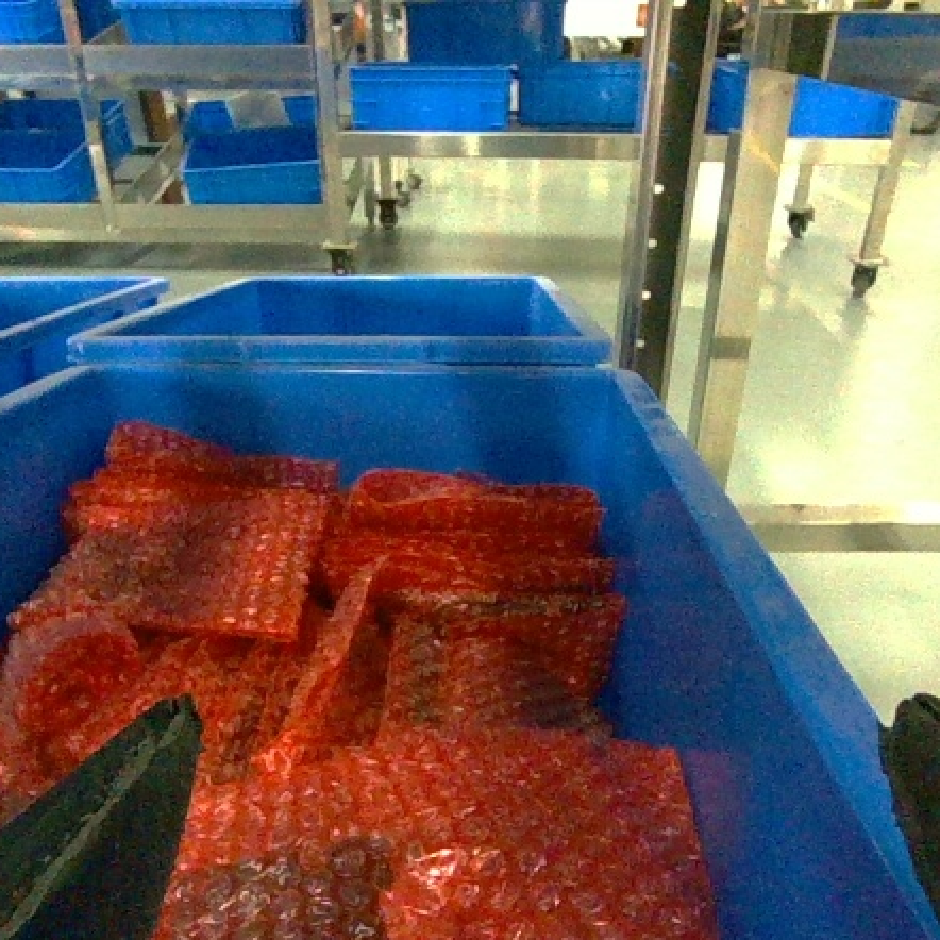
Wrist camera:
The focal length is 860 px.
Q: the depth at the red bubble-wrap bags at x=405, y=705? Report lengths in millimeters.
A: 347 mm.
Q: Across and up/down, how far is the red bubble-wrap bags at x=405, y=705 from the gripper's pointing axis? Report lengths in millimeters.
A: Left 34 mm and down 166 mm.
